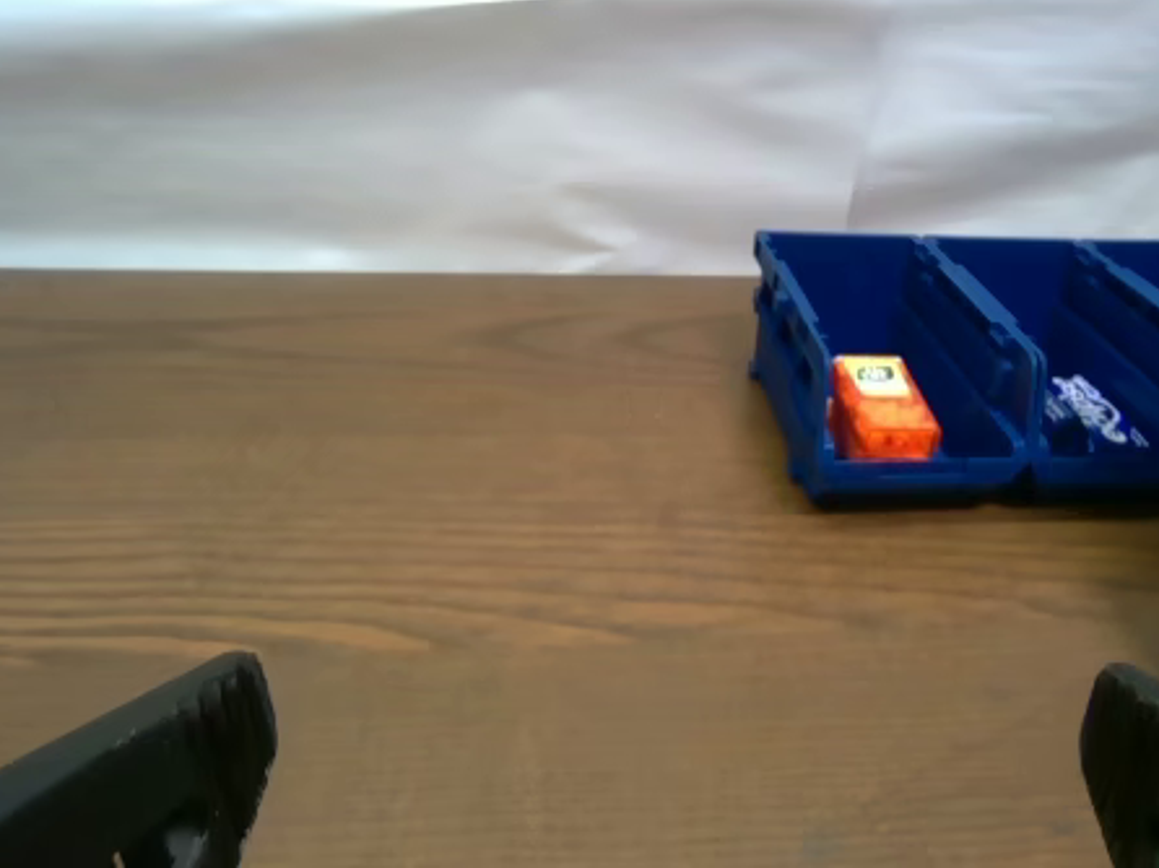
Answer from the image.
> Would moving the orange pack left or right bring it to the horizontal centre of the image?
left
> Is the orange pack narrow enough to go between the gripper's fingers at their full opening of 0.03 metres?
nope
